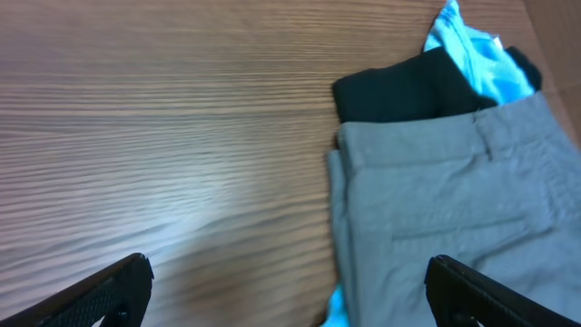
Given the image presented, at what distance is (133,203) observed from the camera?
22.4 cm

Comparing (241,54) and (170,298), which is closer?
(170,298)

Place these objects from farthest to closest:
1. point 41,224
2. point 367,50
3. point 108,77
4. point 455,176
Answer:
point 367,50 → point 455,176 → point 108,77 → point 41,224

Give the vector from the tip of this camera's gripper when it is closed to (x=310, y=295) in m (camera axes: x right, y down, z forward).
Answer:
(0.019, 0.075, 0.147)

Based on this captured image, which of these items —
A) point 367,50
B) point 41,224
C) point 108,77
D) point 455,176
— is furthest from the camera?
point 367,50

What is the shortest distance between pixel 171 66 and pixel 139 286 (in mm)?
216

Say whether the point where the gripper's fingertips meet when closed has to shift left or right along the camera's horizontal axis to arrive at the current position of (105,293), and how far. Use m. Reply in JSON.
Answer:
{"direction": "left", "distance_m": 0.045}

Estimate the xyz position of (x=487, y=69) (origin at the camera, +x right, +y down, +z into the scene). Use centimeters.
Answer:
(21.9, -10.2, 32.1)

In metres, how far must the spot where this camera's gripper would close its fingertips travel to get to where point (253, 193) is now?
0.16

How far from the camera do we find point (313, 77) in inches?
11.55

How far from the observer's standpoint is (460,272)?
0.258 ft

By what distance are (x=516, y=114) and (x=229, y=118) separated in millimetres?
274

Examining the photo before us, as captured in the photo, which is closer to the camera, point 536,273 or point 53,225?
point 53,225

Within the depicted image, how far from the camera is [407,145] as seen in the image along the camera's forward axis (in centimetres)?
26.7

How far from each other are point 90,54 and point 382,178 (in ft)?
0.88

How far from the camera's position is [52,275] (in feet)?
0.65

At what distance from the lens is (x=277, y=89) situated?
0.28 m

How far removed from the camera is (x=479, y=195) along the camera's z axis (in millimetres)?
266

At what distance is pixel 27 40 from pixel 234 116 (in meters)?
0.17

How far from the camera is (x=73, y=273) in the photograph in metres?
0.20

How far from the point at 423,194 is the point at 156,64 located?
0.26 m

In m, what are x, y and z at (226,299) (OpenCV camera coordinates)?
(-0.047, 0.105, 0.224)

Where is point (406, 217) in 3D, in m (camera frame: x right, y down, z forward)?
(0.102, 0.047, 0.253)

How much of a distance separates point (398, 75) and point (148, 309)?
308 millimetres

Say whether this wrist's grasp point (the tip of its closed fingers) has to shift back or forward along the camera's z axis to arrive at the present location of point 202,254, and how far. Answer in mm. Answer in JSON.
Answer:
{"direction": "forward", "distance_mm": 133}

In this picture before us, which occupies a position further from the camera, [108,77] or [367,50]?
[367,50]

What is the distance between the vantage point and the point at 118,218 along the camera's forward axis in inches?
8.60
